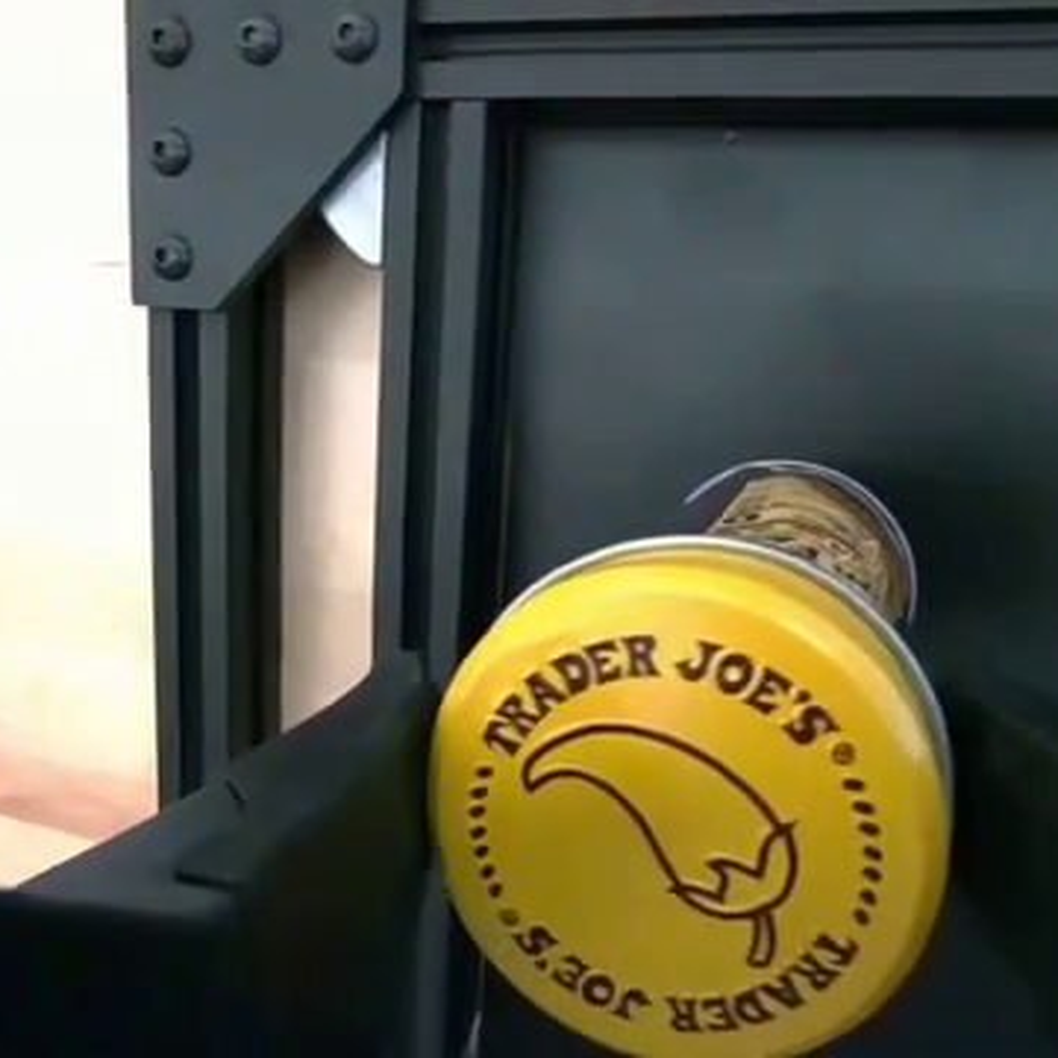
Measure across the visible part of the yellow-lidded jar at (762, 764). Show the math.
Real size: about 4.8 cm
Edges: (435, 842), (944, 722)
Size in pixels = sqrt((944 - 435)^2 + (842 - 722)^2) = 523 px
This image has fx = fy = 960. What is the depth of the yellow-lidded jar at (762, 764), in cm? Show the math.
Depth = focal length * real size / size in pixels = 960 * 4.8 / 523 = 8.8 cm
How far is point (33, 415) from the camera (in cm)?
23.3
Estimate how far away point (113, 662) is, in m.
0.239
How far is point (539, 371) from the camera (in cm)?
19.5
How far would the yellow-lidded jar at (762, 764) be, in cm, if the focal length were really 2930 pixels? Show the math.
Depth = focal length * real size / size in pixels = 2930 * 4.8 / 523 = 26.9 cm
